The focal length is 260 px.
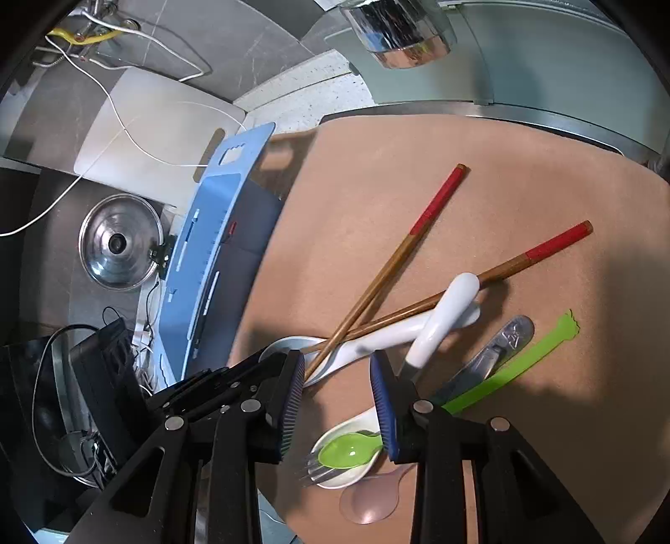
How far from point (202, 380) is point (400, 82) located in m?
0.34

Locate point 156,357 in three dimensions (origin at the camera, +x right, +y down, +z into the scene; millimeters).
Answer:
(-303, 113, 348)

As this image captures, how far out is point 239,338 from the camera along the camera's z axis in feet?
0.90

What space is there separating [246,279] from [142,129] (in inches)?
18.69

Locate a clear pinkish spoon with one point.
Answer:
(371,500)

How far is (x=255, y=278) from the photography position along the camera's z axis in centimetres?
27.6

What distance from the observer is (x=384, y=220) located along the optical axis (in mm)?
178

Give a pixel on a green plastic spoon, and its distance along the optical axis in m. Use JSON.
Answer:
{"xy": [352, 450], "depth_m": 0.140}

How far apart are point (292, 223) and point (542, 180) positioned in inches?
8.63

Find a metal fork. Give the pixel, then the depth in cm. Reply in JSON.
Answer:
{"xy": [486, 356], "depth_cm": 11.8}

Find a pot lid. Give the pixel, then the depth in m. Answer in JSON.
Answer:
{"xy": [119, 243], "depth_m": 0.549}

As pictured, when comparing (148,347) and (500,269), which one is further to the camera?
(148,347)

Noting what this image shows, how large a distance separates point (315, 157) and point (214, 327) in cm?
21.5

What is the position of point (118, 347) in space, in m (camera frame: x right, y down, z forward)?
(-0.154, 0.040, 0.130)

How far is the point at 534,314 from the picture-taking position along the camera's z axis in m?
0.11

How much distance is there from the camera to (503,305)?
118mm

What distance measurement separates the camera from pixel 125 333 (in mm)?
154

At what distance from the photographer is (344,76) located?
294mm

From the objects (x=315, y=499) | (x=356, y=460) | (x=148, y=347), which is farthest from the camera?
(x=148, y=347)

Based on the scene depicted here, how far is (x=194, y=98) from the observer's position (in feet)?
1.32
